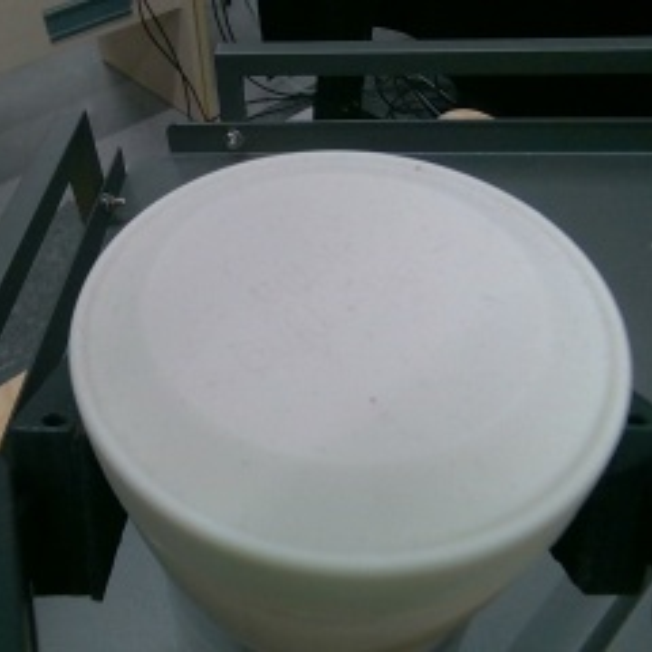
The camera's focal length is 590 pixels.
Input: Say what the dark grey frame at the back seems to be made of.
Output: Painted metal
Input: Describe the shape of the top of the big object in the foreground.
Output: It is round and mostly flat, with a slightly raised rim.
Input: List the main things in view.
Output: White round object, black gripper jaws, dark grey metal frame, bolts, cables, light wooden furniture
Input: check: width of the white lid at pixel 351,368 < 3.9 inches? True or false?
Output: True
